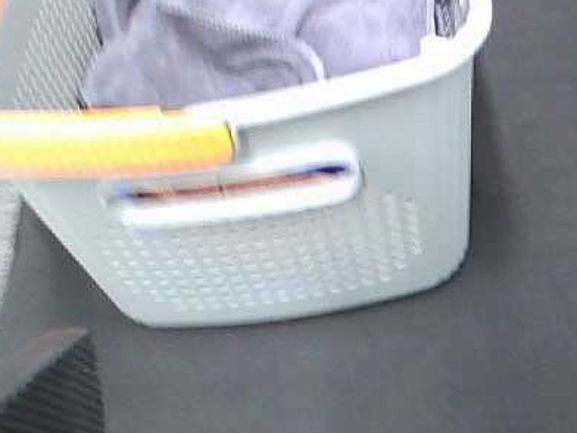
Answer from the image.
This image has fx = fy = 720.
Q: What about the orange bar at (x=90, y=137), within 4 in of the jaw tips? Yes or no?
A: No
